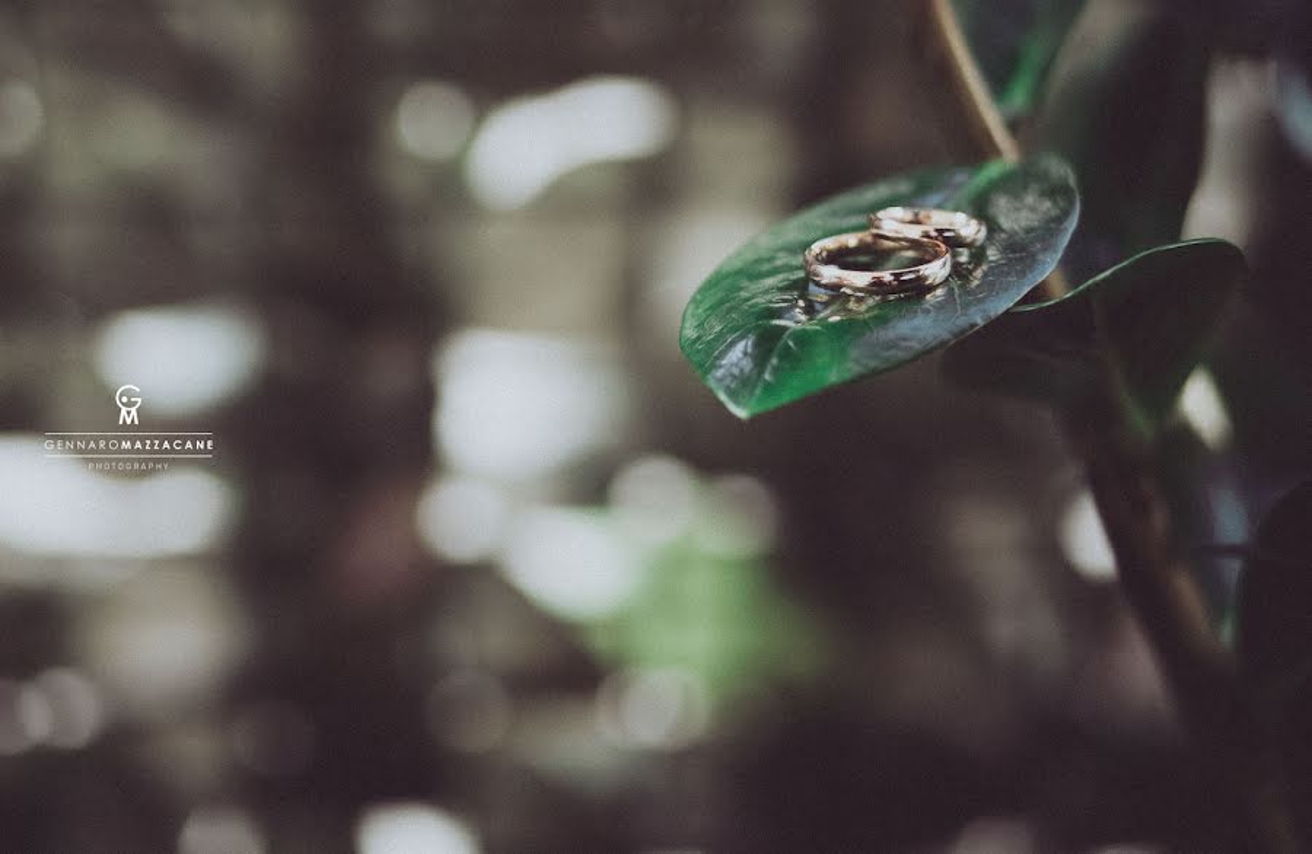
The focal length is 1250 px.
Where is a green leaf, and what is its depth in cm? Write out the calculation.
Pixel: (863, 334)
Opposite edges: (694, 363), (1076, 197)
Size in pixels = √((1076 − 694)² + (363 − 197)²) = 417 px
Actual size ≈ 6.0 cm
Depth = focal length × actual size / size in pixels = 1250 × 6.0 / 417 = 18.0 cm
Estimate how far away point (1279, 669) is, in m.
0.23
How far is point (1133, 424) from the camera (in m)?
0.23
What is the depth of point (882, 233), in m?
0.20
